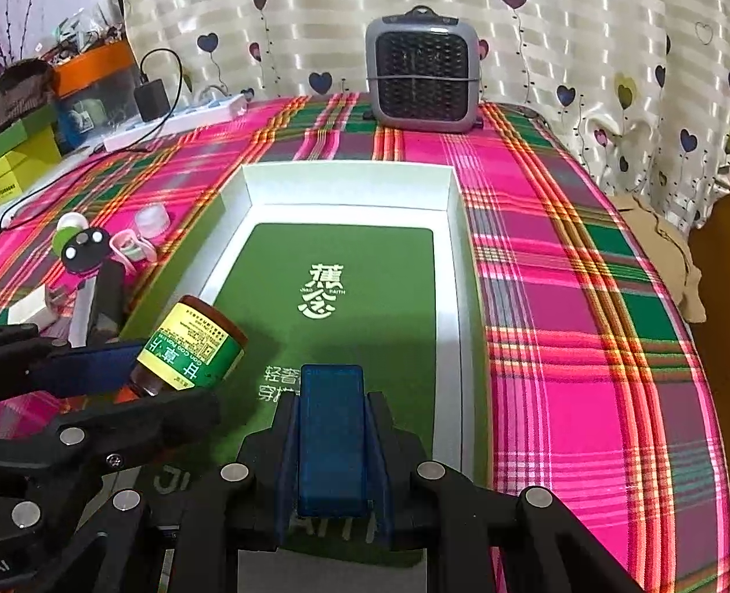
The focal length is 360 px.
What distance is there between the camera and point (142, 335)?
0.140 metres

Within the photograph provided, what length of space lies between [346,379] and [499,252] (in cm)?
14.0

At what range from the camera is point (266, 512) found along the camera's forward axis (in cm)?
6.5

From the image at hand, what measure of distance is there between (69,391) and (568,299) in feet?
0.789

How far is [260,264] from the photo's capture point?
0.672ft

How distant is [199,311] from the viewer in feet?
0.355

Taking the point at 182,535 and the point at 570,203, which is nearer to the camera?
the point at 182,535

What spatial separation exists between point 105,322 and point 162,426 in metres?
0.103

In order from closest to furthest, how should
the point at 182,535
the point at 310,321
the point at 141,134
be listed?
1. the point at 182,535
2. the point at 310,321
3. the point at 141,134

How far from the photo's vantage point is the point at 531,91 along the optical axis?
0.558 meters

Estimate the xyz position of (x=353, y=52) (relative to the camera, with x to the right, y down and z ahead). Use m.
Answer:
(-0.010, -0.466, 0.568)

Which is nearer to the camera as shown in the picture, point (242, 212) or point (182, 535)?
point (182, 535)

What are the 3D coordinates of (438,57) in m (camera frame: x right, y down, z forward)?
(0.080, -0.240, 0.296)

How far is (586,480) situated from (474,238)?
15.6 cm

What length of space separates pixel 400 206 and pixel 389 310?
3.67 inches

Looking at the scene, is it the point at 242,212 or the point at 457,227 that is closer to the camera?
the point at 457,227

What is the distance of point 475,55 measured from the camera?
0.954ft

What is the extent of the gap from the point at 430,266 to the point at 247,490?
15.6cm

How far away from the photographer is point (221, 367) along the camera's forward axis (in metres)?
0.112

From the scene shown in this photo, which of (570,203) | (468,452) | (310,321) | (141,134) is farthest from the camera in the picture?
(141,134)

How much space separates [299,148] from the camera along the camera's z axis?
33.8cm

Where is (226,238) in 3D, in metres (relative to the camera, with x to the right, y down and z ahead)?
(-0.088, -0.038, 0.216)

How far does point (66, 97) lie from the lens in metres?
0.491
